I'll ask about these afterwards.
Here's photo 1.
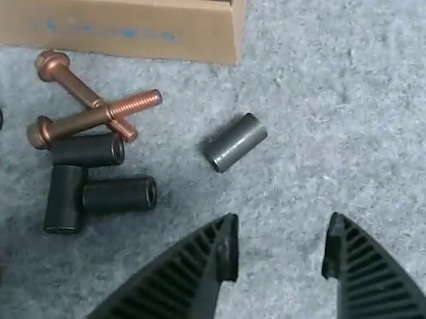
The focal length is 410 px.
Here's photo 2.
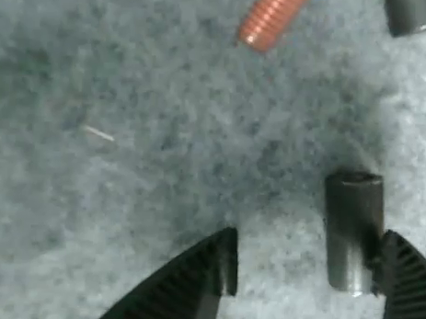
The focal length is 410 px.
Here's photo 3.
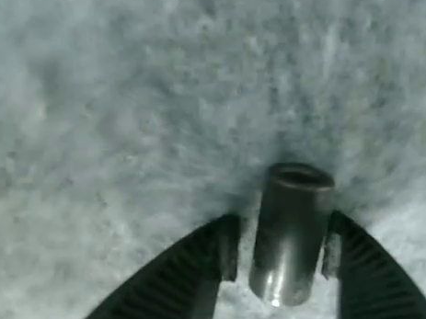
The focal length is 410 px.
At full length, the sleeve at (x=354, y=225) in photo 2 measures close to 0.04 m.
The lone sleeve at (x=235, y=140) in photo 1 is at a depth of 0.22 m.
